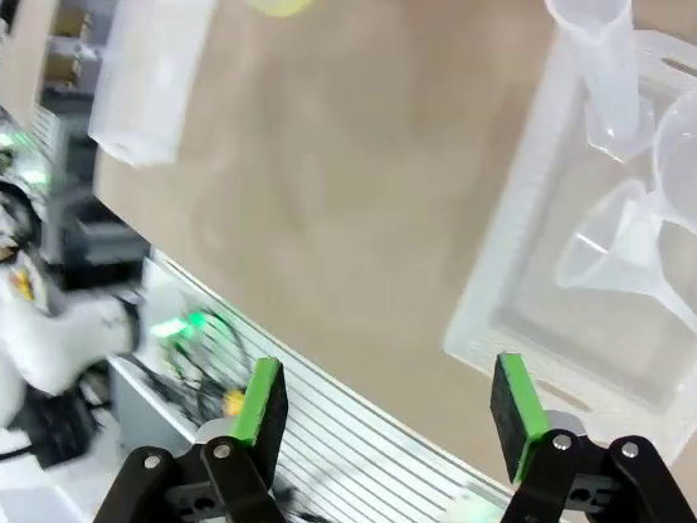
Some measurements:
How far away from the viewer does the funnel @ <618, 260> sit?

About 345 millimetres

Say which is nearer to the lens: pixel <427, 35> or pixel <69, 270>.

Pixel <427, 35>

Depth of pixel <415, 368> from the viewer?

About 474 millimetres

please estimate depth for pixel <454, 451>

About 453 millimetres

